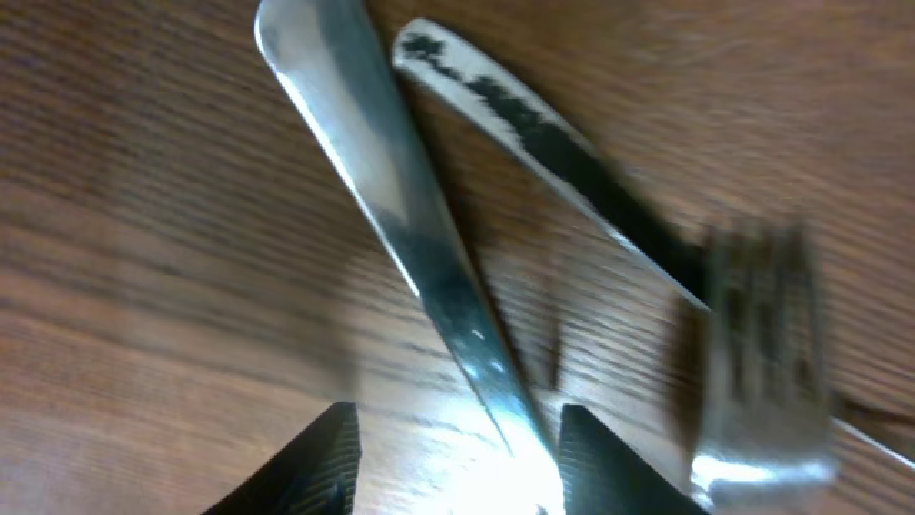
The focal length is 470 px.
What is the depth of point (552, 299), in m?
0.10
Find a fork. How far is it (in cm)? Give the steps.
Position in the image: (764, 459)
Opposite edges: (706, 366), (825, 366)
Size in pixels = 825 − 706 = 119 px
True size ≈ 2.7 cm
Distance from the camera = focal length × true size / size in pixels = 470 × 2.7 / 119 = 10.7 cm
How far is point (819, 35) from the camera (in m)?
0.08
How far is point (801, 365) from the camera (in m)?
0.10
